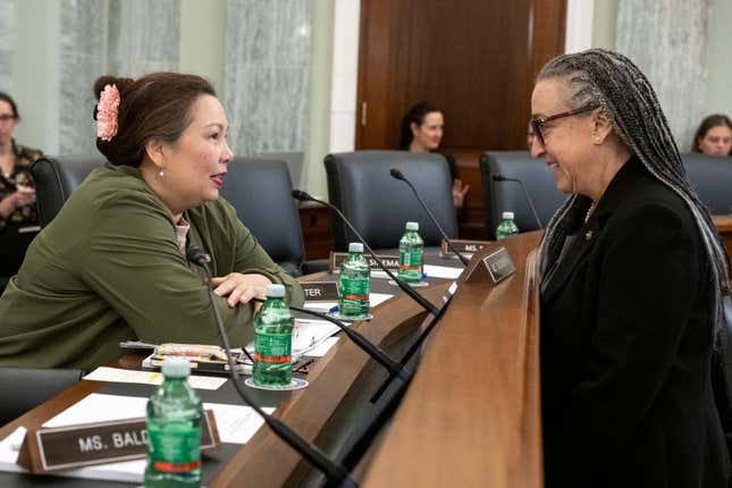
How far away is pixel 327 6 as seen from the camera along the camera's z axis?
659 centimetres

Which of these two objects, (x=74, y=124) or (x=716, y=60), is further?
(x=716, y=60)

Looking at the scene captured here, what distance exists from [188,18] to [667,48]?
2.83 metres

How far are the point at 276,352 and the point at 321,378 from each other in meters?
0.09

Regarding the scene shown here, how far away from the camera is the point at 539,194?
4.80m

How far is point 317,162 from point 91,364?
437cm

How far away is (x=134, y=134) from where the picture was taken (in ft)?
8.20

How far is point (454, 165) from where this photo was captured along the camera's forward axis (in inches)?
249

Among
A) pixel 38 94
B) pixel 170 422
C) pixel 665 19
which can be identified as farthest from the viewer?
pixel 665 19

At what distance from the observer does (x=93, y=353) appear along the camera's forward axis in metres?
2.31

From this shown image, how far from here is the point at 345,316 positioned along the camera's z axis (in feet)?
8.15

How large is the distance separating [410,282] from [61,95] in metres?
2.98

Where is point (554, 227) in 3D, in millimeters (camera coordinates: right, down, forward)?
(400, -35, 2334)

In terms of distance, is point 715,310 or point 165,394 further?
point 715,310

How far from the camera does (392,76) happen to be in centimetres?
679

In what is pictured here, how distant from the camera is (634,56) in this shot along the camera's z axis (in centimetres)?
642

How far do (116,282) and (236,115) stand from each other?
13.6 feet

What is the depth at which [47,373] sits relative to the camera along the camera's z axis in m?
2.13

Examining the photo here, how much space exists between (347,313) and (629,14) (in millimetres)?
4487

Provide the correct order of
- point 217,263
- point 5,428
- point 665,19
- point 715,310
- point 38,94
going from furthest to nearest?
point 665,19 > point 38,94 > point 217,263 > point 715,310 > point 5,428

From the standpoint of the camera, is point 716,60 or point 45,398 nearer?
point 45,398

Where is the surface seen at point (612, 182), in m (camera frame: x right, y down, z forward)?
(0.44, -0.11, 1.96)

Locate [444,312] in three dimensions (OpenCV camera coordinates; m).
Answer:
(0.14, 0.12, 1.99)
